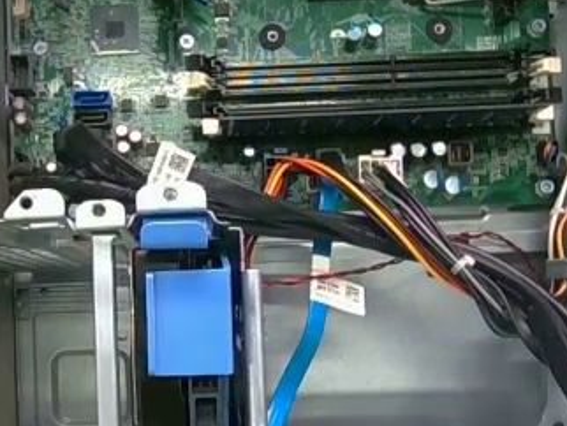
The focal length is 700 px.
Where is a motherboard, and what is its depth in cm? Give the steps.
Pixel: (236, 14)
Opposite edges: (11, 36), (550, 36)
Size in the image = 550 - 11 = 539 px
True size ≈ 24.5 cm
Depth = focal length · true size / size in the image = 700 · 24.5 / 539 = 31.8 cm
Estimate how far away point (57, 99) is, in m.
0.319
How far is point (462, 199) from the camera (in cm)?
31.5
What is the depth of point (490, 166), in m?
0.314
